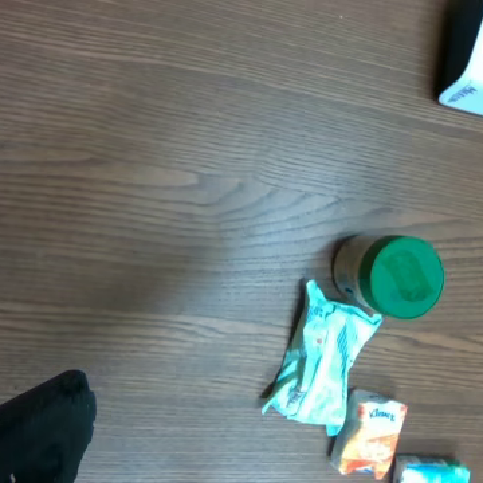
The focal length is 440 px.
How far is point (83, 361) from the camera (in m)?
0.355
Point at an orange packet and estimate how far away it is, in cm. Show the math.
Pixel: (365, 444)
Edges: (342, 428), (396, 446)
Size in the image = sqrt((396 - 342)**2 + (446 - 428)**2) = 57 px
True size ~ 5.3 cm
Distance = focal length * true size / size in the image = 440 * 5.3 / 57 = 40.9 cm
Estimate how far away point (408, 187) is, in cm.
43.2
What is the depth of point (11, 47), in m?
0.334
